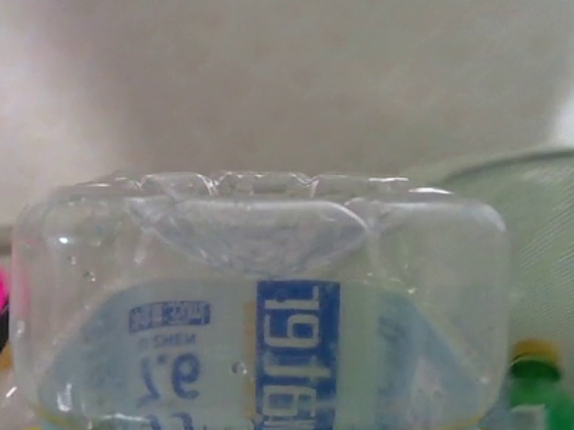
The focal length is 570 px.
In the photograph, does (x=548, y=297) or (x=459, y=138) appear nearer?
(x=548, y=297)

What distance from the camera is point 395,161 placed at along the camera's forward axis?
1.879ft

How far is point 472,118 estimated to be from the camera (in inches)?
20.60

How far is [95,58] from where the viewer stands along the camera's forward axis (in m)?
0.480

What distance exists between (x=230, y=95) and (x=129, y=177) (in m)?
0.165

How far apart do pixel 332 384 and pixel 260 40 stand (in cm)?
43.2

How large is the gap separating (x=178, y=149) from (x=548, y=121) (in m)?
0.350

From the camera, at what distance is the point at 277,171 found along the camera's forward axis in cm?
59.0

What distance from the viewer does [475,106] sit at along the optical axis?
512mm

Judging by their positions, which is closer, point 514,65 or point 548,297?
point 548,297

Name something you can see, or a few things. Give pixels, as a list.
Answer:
- clear blue-labelled bottle [259,308]

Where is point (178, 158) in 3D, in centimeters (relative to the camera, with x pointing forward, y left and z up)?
(57.9, 11.2, 5.8)

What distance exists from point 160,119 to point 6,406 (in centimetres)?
33.8

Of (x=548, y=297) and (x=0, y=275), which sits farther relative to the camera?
(x=0, y=275)

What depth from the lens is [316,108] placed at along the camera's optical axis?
0.520 meters

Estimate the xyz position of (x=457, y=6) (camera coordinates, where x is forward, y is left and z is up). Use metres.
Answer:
(0.435, -0.128, 0.158)

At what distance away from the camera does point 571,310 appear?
33.9 centimetres

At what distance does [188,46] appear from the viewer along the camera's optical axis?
1.538ft
